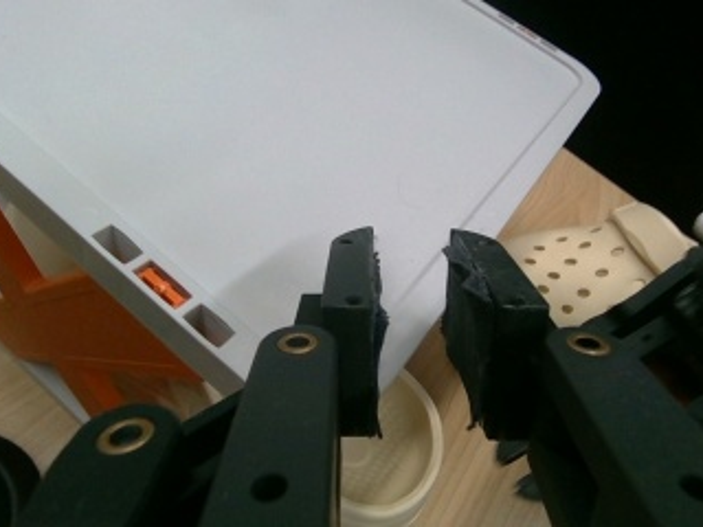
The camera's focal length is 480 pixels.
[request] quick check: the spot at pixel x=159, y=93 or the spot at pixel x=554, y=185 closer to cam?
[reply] the spot at pixel x=159, y=93
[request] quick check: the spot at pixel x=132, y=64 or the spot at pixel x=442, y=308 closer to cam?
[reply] the spot at pixel x=442, y=308
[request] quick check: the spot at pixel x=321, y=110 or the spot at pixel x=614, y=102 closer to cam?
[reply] the spot at pixel x=321, y=110
